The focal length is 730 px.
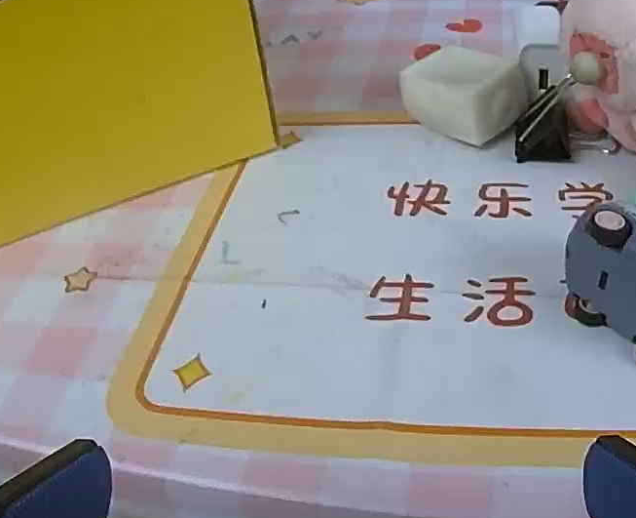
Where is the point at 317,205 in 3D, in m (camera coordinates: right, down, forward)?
(0.000, -0.024, 0.326)

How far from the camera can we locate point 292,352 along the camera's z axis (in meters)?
0.261

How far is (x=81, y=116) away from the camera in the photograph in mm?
311

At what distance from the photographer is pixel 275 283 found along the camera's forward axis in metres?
0.291

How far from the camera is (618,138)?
1.025 feet

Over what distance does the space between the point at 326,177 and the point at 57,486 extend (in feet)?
0.808

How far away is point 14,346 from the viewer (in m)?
0.283

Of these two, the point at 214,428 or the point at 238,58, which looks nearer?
the point at 214,428

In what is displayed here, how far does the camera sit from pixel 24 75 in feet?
0.957

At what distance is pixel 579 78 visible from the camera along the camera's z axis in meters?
0.277

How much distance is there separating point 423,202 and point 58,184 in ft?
0.558

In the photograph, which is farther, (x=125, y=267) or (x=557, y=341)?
(x=125, y=267)

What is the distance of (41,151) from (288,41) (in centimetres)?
21.2

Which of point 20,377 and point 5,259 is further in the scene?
point 5,259

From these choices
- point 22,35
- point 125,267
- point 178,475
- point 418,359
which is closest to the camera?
point 178,475

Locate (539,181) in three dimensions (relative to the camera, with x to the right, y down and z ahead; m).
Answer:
(0.100, -0.035, 0.318)

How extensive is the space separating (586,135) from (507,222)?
8.1cm

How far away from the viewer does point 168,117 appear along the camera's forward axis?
0.328 meters

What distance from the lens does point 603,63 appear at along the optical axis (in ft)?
0.893

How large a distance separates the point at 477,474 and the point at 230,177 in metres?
0.199

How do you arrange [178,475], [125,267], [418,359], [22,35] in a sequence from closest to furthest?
1. [178,475]
2. [418,359]
3. [22,35]
4. [125,267]

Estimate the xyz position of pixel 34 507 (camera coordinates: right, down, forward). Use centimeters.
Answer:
(-4.6, 3.9, 10.6)

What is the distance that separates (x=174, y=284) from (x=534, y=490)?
0.545ft
